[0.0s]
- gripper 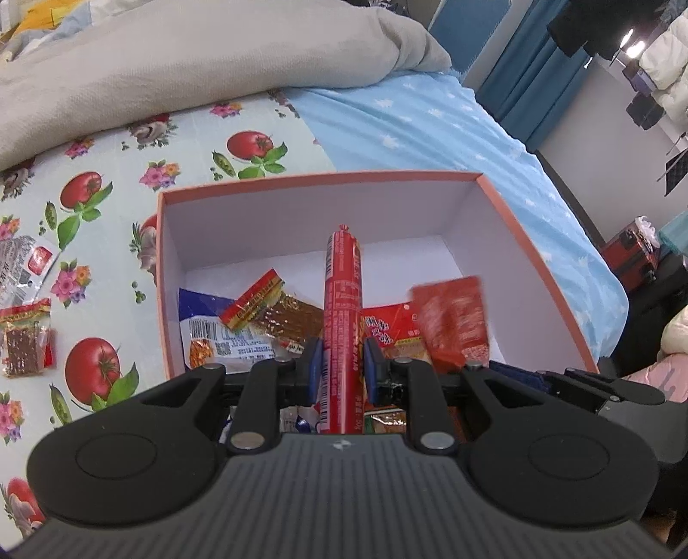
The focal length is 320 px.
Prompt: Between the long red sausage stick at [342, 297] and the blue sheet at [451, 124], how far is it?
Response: Approximately 0.608 meters

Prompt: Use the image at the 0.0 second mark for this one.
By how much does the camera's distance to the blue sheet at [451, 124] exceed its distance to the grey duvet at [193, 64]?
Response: Approximately 0.234 meters

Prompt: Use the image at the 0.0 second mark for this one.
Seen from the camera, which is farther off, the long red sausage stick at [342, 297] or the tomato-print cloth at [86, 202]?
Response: The tomato-print cloth

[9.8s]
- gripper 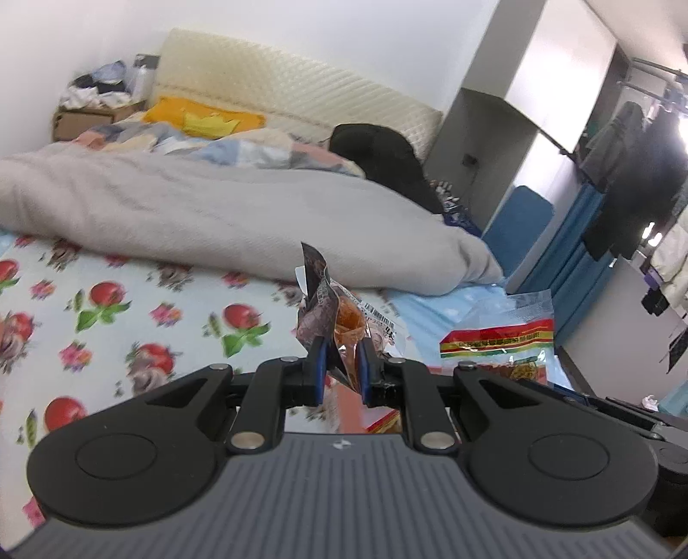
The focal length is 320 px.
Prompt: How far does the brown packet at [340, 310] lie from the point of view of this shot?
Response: Approximately 0.155 meters

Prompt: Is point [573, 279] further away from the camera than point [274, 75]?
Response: Yes

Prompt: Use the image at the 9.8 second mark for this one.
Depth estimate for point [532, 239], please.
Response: Approximately 1.607 meters

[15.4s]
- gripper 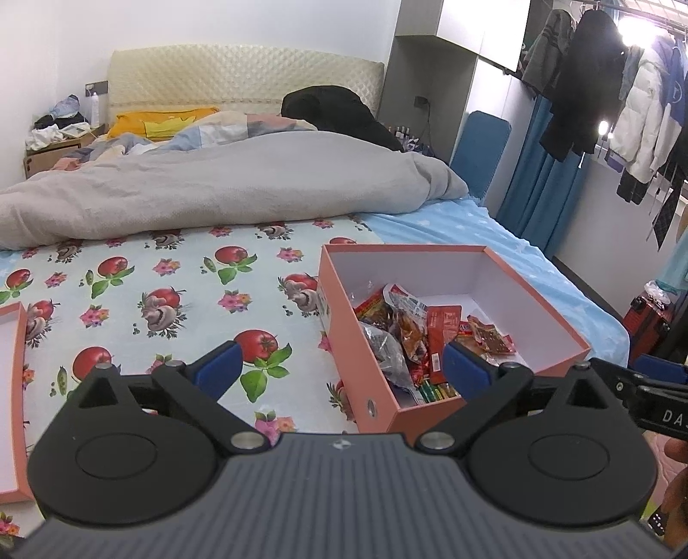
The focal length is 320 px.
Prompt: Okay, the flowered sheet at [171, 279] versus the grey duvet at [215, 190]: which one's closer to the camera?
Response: The flowered sheet

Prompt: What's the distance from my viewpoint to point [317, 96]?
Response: Approximately 1.243 meters

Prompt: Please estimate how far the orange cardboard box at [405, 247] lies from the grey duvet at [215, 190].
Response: Approximately 0.448 meters

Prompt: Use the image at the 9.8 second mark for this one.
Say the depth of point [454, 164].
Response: Approximately 2.114 meters

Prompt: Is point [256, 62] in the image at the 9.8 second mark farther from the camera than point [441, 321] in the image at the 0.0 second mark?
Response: Yes

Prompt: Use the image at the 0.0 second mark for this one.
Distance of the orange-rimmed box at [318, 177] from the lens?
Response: Approximately 0.264 meters

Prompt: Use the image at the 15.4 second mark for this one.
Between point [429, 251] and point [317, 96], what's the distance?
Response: Approximately 1.020 meters

